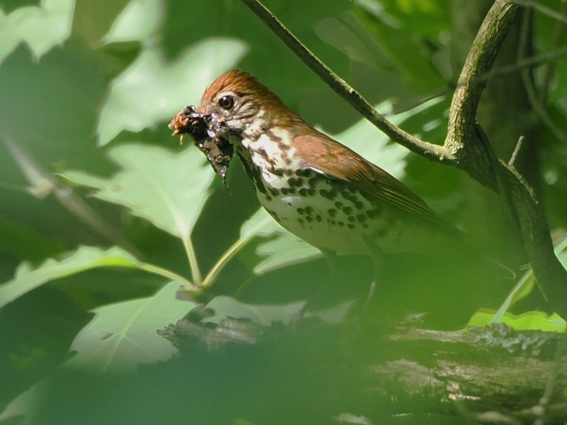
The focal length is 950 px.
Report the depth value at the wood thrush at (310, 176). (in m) About 0.461 m from the camera.
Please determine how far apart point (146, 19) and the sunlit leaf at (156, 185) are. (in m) 0.092 m
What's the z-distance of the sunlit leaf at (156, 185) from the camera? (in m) The depth is 0.522 m.
